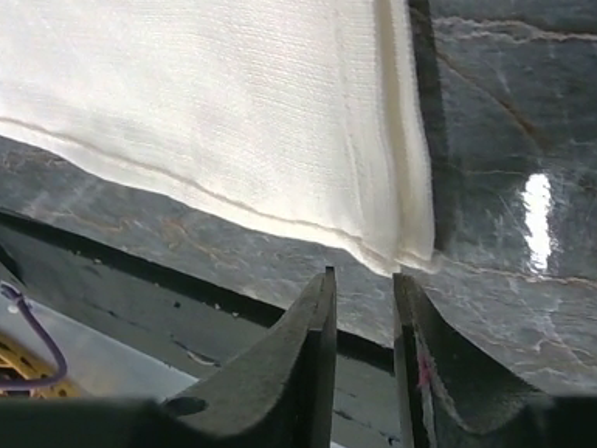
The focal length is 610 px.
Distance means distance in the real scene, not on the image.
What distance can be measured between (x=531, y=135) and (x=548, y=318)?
0.06 m

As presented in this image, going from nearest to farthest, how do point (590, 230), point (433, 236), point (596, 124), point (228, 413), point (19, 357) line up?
point (228, 413) < point (596, 124) < point (590, 230) < point (433, 236) < point (19, 357)

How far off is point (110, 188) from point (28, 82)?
56mm

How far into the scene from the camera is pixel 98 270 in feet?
1.19

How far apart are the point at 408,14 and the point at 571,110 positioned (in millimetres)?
35

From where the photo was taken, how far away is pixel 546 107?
107 millimetres

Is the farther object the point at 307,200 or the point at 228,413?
the point at 307,200

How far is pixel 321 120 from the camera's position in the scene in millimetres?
140

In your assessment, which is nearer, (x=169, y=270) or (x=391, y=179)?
(x=391, y=179)

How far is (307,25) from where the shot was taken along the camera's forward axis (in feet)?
0.40

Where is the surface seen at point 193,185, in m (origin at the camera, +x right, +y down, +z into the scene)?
(-0.033, -0.013, 0.202)

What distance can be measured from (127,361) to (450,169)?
0.43 m

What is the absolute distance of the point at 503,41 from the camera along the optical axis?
10.2 cm

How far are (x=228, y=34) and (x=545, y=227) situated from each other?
8.3cm

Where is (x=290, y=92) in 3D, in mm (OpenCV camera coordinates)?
(-2, -30, 140)

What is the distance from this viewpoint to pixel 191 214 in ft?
0.77

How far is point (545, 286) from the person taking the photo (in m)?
0.15

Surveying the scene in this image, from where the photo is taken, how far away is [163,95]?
17.3cm

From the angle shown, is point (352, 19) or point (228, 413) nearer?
point (228, 413)

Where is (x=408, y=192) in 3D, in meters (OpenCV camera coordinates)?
(0.026, -0.007, 0.143)

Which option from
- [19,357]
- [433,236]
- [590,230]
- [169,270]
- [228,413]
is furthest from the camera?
[19,357]

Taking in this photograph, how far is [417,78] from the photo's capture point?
0.12 meters

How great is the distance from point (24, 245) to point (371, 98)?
1.141 feet
